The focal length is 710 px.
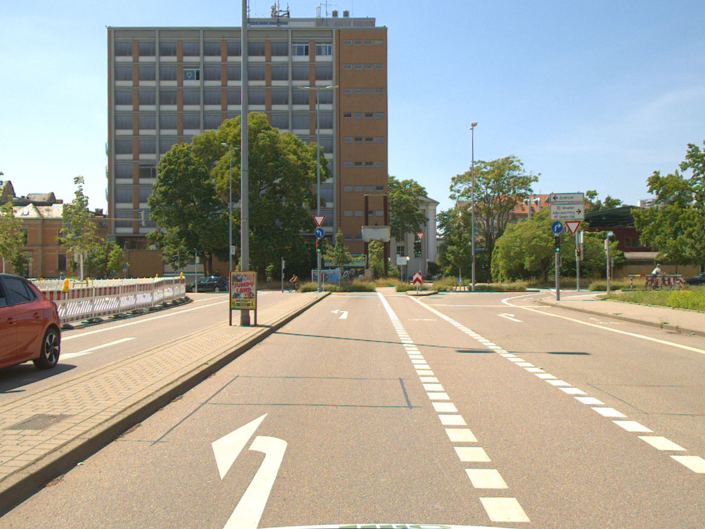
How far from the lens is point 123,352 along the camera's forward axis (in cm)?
1292

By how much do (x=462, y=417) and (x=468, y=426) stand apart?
348mm

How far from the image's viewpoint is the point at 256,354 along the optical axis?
42.2 feet

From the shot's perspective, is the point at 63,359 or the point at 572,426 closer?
the point at 572,426

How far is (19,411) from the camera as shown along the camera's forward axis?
6975 millimetres

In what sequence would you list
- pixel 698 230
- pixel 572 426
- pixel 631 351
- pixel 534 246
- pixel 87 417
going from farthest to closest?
pixel 534 246 > pixel 698 230 > pixel 631 351 > pixel 572 426 > pixel 87 417

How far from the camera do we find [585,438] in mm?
6699

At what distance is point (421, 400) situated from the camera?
27.9 ft

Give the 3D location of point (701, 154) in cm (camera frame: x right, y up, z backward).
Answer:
(3753, 1129, -7626)

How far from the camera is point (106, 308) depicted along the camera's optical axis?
23.2m

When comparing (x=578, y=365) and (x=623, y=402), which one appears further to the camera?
(x=578, y=365)

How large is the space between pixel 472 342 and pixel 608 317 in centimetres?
1159

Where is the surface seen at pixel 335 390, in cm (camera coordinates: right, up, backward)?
(-21, -155, -924)

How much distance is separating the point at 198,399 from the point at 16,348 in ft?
10.1

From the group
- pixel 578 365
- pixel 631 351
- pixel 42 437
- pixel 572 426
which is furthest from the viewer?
pixel 631 351

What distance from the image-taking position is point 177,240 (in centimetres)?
7785

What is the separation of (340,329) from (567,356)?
6667mm

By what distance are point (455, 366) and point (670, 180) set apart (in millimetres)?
71595

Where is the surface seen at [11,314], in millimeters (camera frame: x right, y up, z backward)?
(-4651, -655, -9730)

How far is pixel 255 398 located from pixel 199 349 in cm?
420

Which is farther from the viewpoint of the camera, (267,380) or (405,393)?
(267,380)

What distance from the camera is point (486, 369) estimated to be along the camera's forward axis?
11417mm

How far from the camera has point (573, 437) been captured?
6696mm
